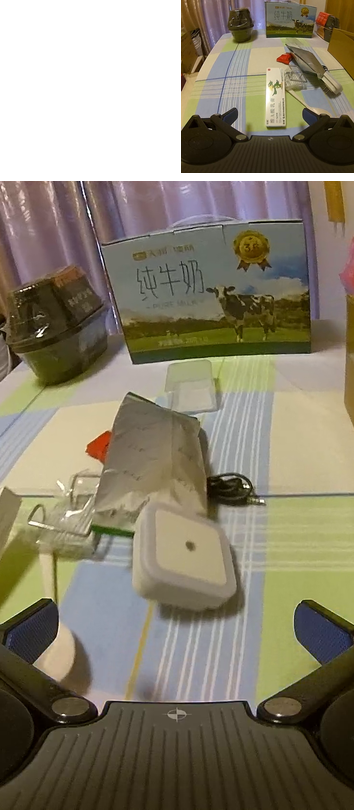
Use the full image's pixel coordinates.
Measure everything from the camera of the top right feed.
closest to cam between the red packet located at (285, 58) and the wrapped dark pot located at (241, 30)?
The closer one is the red packet.

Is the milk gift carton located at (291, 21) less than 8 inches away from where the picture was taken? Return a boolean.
False

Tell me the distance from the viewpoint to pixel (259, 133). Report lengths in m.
Its depth is about 0.186 metres.

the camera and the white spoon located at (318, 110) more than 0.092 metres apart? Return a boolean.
True

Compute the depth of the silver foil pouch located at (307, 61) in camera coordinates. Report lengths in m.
Somewhere near 0.259 metres.

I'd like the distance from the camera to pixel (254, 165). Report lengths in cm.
Around 3.8 centimetres.

